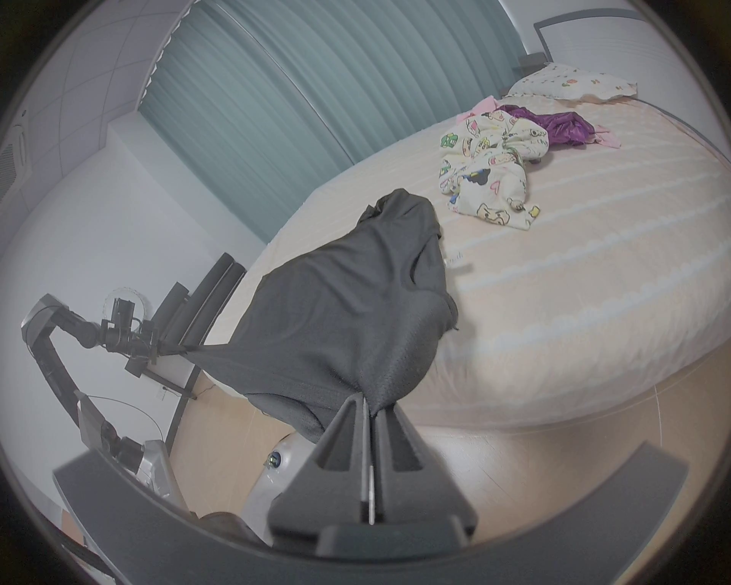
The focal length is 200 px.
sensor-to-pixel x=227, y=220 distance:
2068 mm.
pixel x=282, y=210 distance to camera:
2073 mm.
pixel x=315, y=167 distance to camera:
1640 mm.
